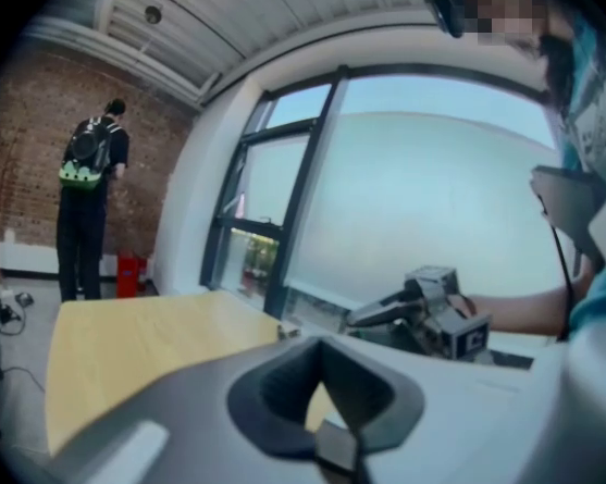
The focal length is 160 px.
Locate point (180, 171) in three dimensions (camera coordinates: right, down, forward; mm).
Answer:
(-1467, -856, 1675)

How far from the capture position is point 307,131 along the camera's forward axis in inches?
43.73

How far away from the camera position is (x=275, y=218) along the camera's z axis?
1.307 metres

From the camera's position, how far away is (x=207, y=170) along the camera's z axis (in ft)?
4.413

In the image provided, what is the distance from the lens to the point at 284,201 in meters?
1.282

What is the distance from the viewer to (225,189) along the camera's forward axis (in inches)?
59.10

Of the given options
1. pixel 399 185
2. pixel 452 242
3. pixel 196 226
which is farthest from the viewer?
pixel 196 226

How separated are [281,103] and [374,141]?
1.306 m

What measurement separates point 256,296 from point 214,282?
506 millimetres

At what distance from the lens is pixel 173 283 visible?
4.136 ft

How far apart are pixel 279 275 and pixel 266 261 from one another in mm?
479

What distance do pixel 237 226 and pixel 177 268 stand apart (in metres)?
0.670

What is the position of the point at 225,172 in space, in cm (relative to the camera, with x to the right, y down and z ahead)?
(-75.7, -68.4, 149.9)

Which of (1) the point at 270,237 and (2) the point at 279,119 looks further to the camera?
(2) the point at 279,119

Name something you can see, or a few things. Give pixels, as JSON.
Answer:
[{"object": "person", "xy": [89, 212]}]

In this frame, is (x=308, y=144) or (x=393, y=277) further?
(x=308, y=144)

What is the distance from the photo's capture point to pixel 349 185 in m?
0.947

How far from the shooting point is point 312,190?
104.4cm
